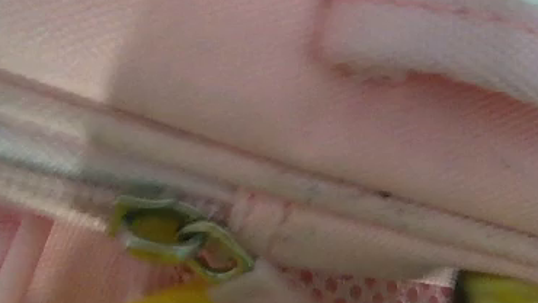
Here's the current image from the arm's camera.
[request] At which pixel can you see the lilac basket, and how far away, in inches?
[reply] There isn't a lilac basket in this view.
[request] Tell me whether the hand should shift up or down, as the wrist camera sees it, to point at the bag seen at 217,26.
[reply] Up.
